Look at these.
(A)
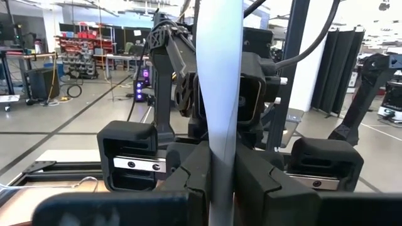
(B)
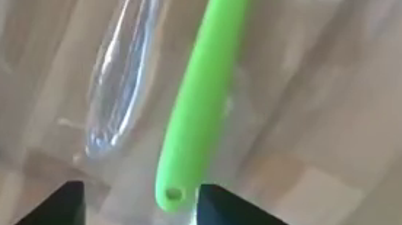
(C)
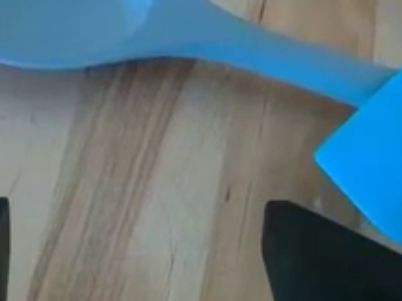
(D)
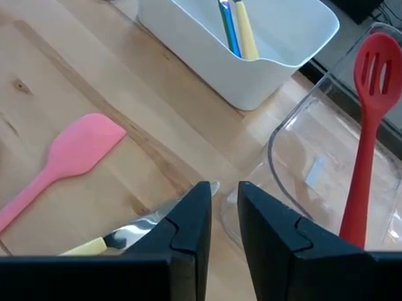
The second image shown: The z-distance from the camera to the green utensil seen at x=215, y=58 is 18 centimeters.
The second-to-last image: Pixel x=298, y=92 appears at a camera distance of 19 centimeters.
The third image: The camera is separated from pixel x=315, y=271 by 9 centimeters.
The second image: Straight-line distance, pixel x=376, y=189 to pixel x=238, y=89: 7 centimeters.
